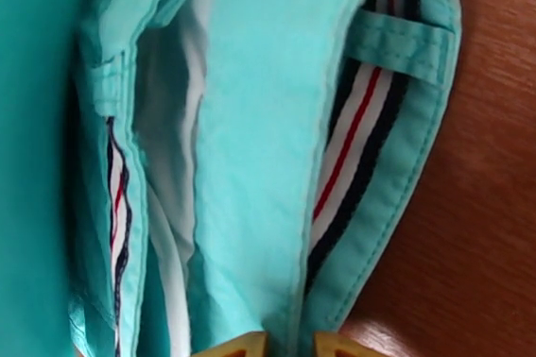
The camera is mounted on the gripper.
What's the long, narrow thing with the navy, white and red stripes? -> It looks like a striped ribbon or fabric band threaded through loops on the turquoise cloth.
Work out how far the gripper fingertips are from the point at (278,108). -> Around 5.7cm
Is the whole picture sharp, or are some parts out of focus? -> The picture is somewhat soft, and the left edge is especially blurry.
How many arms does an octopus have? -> An octopus has eight arms.
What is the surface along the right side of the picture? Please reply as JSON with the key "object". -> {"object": "brown wooden surface"}
